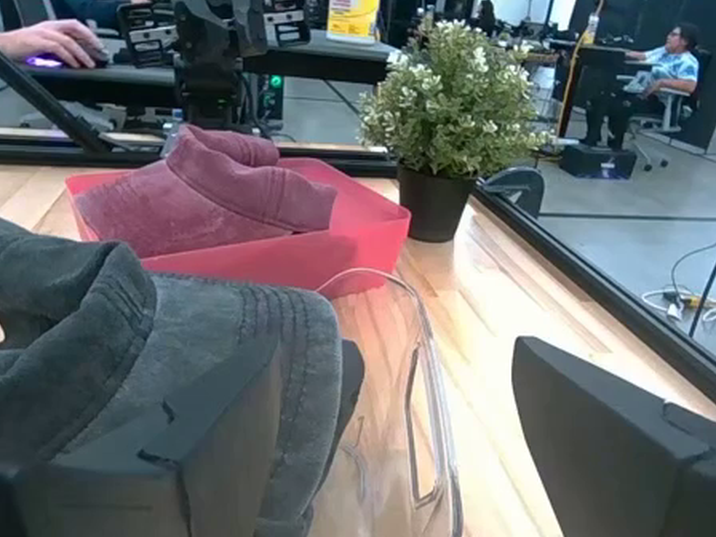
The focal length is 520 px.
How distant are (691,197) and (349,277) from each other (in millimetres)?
4623

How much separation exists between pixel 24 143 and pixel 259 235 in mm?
489

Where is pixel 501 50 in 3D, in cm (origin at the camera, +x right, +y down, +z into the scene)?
(13.5, -20.5, 48.7)

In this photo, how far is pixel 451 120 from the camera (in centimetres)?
46.9

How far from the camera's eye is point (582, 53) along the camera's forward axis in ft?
14.287

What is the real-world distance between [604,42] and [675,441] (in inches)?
209.23

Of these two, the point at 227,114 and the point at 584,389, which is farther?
the point at 227,114

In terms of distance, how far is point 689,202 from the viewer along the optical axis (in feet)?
13.347

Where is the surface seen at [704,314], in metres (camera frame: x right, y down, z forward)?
(1.637, 0.216, 2.436)

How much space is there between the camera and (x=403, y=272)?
509mm

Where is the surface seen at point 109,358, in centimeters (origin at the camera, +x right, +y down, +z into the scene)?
(-8.3, 3.0, 17.2)

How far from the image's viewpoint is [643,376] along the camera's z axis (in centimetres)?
39.7

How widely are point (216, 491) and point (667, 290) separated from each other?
9.971ft

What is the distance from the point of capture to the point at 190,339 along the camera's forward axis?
0.192 metres

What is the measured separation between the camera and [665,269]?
2880 millimetres

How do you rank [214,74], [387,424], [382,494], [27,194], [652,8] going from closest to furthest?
[382,494] → [387,424] → [27,194] → [214,74] → [652,8]

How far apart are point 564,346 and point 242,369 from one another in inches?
15.38

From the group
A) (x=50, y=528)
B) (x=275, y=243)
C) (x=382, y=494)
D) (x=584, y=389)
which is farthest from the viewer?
(x=275, y=243)

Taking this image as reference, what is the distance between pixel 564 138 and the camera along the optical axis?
15.797 feet

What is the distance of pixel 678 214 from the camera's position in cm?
375.8

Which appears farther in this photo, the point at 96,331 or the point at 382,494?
the point at 382,494

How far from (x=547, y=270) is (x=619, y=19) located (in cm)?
498.4

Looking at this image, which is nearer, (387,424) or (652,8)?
(387,424)
